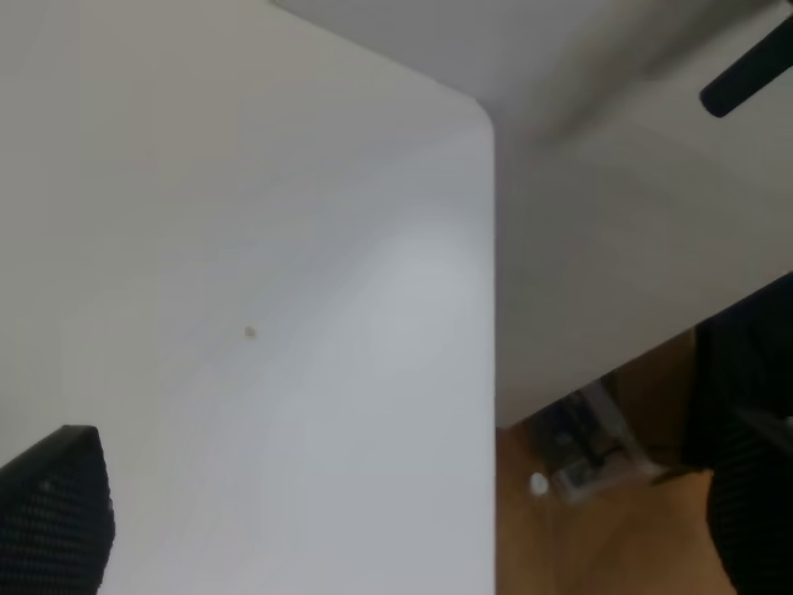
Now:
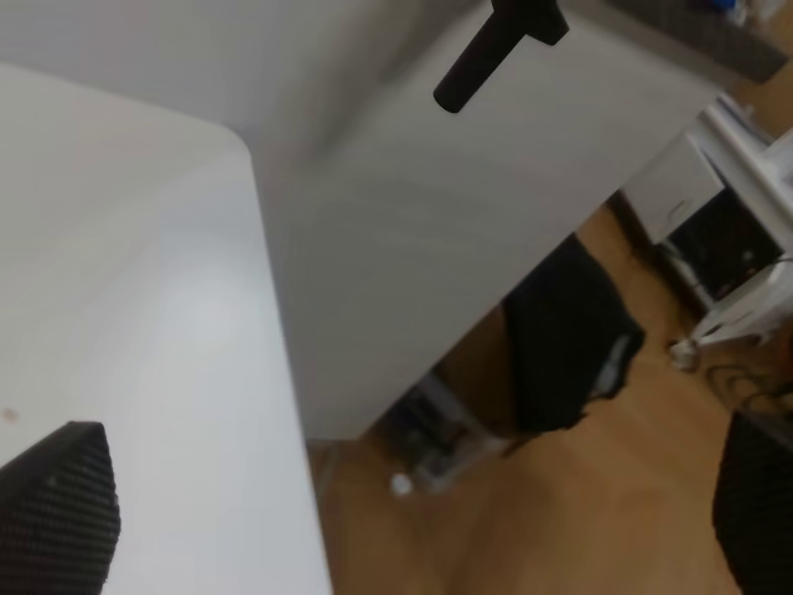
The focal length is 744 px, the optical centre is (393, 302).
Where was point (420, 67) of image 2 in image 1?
[687, 64]
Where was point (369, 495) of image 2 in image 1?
[506, 485]
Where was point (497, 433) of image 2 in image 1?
[654, 458]
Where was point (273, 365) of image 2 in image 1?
[484, 336]
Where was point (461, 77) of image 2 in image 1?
[735, 81]
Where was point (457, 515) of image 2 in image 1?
[591, 529]
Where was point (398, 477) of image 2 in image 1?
[537, 477]
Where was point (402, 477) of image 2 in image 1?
[541, 478]
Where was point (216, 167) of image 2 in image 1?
[458, 134]
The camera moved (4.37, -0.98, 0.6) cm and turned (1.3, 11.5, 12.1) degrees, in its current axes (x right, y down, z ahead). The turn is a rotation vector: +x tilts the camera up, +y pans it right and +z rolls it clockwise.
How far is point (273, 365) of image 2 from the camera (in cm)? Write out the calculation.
Match in image 1: (484, 336)
Lens distortion: small
With the camera's turn undone = (484, 336) rotated by (-1.3, -11.5, -12.1) degrees = (342, 349)
Disparity in x = 342 - 273 = 69 px
Pixels from centre = 342 - 393 = -51 px
Depth = (focal length * move right - pixels from centre * move ahead) / disparity = (744 * 4.37 - (-51) * 0.6) / 69 = (3251.28 - (-30.6)) / 69 = 3281.88 / 69 = 47.6 cm
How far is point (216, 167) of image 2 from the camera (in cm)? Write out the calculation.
Match in image 1: (458, 134)
Lens distortion: small
With the camera's turn undone = (458, 134) rotated by (-1.3, -11.5, -12.1) degrees = (274, 156)
Disparity in x = 274 - 216 = 58 px
Pixels from centre = 274 - 393 = -119 px
Depth = (focal length * move right - pixels from centre * move ahead) / disparity = (744 * 4.37 - (-119) * 0.6) / 58 = (3251.28 - (-71.4)) / 58 = 3322.68 / 58 = 57.3 cm
